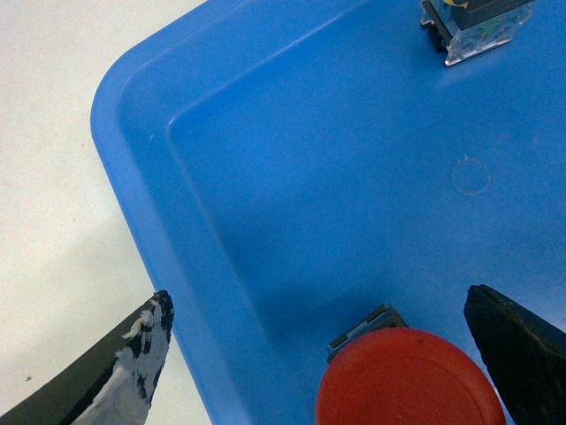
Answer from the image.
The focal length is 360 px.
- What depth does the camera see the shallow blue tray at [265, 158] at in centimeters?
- Roughly 16.7 cm.
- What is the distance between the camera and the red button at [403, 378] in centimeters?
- Roughly 6.8 cm.
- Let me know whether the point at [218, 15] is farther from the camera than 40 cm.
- No.
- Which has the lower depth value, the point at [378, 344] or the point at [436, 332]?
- The point at [378, 344].
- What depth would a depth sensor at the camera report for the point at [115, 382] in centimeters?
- Roughly 7.1 cm.
